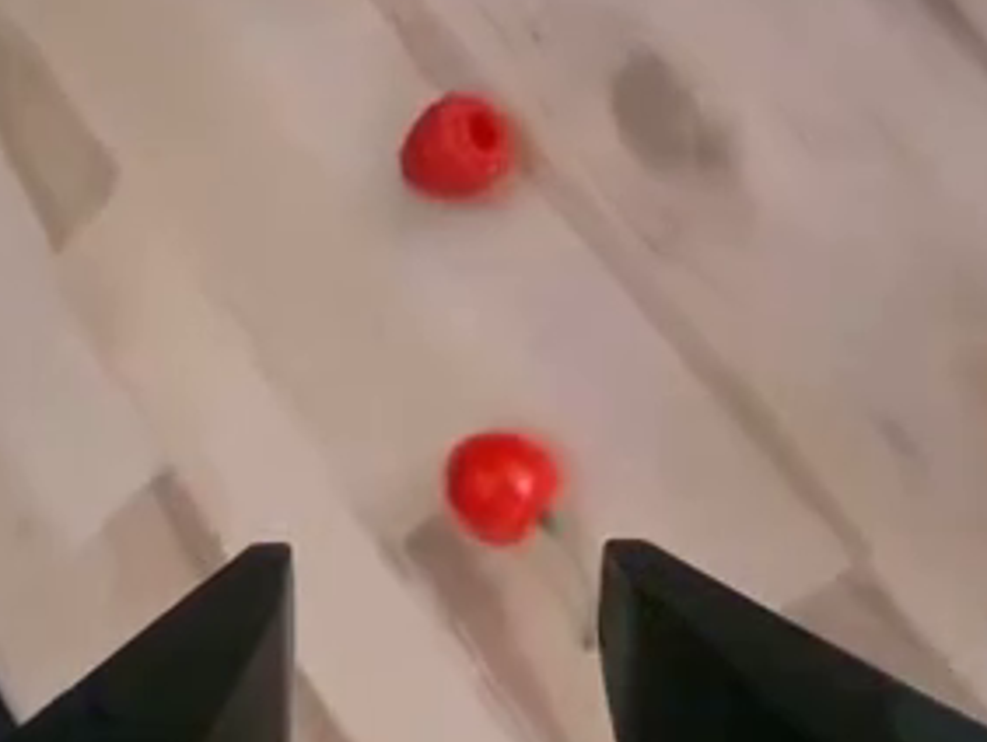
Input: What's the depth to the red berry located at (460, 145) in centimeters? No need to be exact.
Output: 25 centimetres
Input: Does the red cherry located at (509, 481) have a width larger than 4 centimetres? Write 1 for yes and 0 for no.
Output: 0
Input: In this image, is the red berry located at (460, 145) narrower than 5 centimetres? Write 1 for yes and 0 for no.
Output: 1
